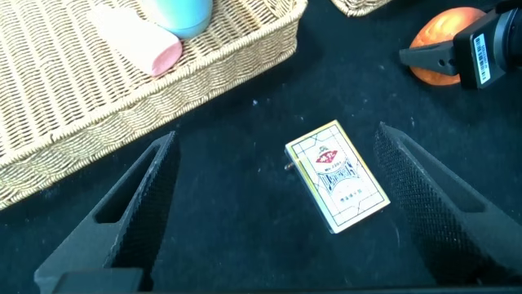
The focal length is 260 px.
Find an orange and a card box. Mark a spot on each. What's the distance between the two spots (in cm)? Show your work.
Orange: at (445, 26), depth ≈ 25.7 cm
Card box: at (337, 175), depth ≈ 25.7 cm
Gap across the image ≈ 18.1 cm
Depth gap = 25.7 - 25.7 = 0.0 cm
Total distance = sqrt(gap across the image^2 + depth gap^2) = sqrt(18.1^2 + 0.0^2) = 18.1 cm
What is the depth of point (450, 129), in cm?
28.8
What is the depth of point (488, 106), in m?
0.295
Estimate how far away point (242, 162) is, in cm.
28.2
